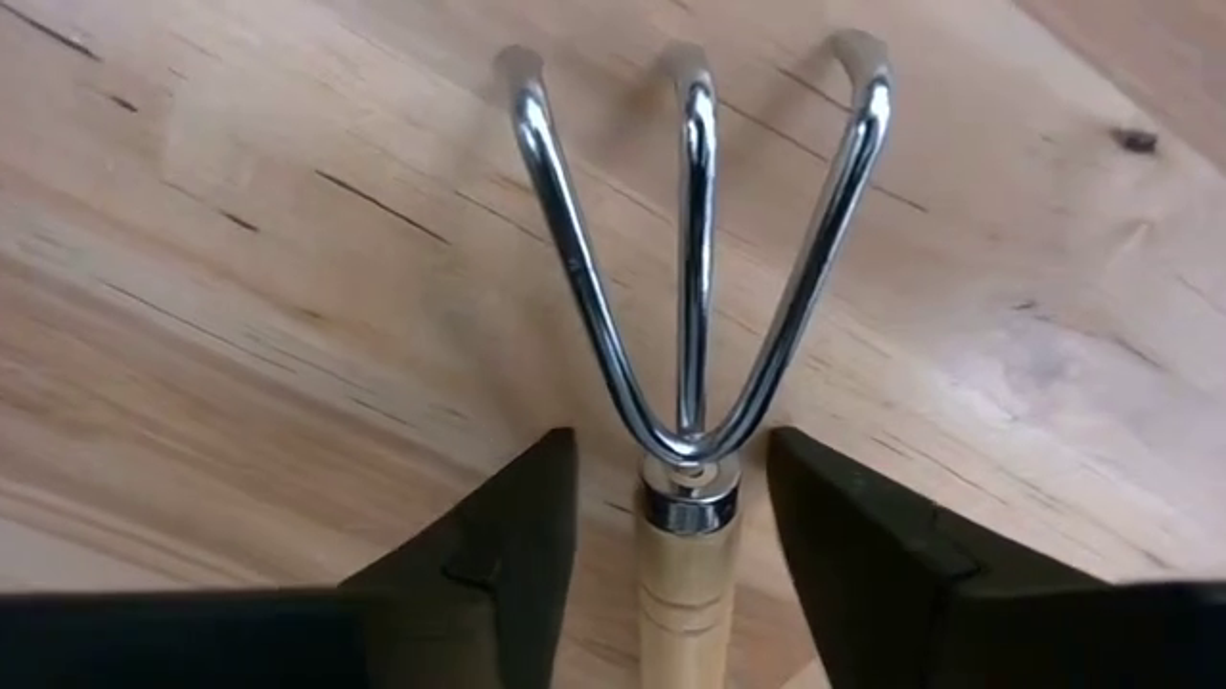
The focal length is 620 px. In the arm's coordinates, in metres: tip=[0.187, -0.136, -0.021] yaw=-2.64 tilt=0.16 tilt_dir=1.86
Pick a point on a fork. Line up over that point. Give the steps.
Fork: at (690, 364)
Where the gripper would land: (685, 449)
Offset right in the picture ≈ -0.001 m
Offset up in the picture ≈ 0.026 m
Picture right, in the arm's axes = (cos(yaw), sin(yaw)) = (cos(-2.64), sin(-2.64)) = (-0.877, -0.481)
Picture up, in the arm's axes = (-sin(yaw), cos(yaw)) = (0.481, -0.877)
Move = offset right * picture right + offset up * picture up = -0.001 * (-0.877, -0.481) + 0.026 * (0.481, -0.877) = (0.013, -0.022) m
Goal = tip + move = (0.187, -0.136) + (0.013, -0.022) = (0.200, -0.158) m
Distance to move = sqrt(0.013^2 + (-0.022)^2) = 0.026 m
Lined up before moving (within 0.02 m)? 0.026 >= 0.02, so no
